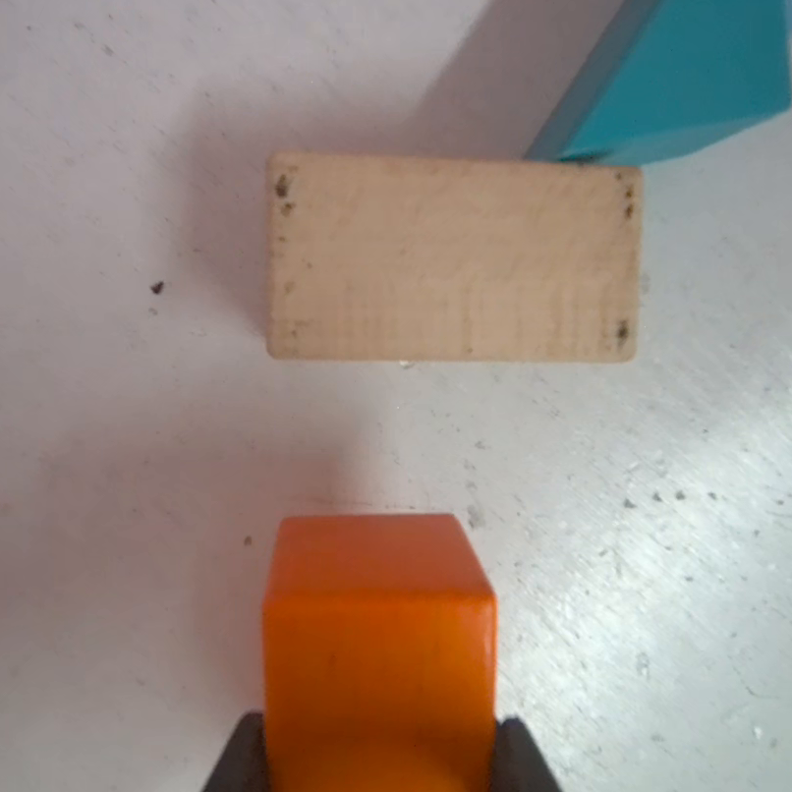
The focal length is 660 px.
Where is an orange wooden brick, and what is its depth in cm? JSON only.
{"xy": [378, 601], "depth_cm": 8.4}
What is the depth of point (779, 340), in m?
0.134
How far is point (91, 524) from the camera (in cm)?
12.7
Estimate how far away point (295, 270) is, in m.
0.099
